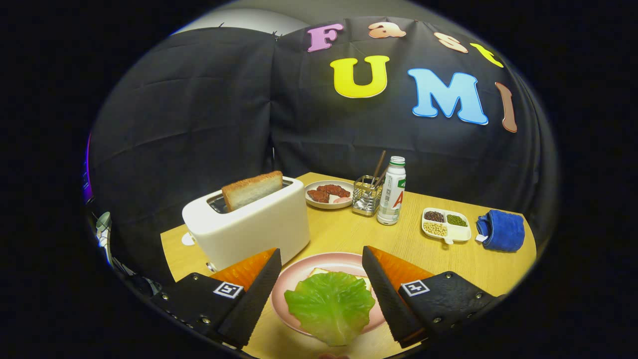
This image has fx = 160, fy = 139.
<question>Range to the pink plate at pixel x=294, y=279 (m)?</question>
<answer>I'd estimate 0.260 m.</answer>
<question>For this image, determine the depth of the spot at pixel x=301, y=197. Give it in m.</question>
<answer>I'd say 0.302 m.</answer>
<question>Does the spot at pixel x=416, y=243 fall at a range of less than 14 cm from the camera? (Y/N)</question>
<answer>N</answer>
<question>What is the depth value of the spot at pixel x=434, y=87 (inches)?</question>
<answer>18.2 in, roughly.</answer>
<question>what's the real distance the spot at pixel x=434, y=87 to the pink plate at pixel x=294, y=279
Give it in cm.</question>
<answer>Approximately 93.0 cm.</answer>
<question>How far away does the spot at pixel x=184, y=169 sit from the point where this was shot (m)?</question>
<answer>0.595 m or so.</answer>
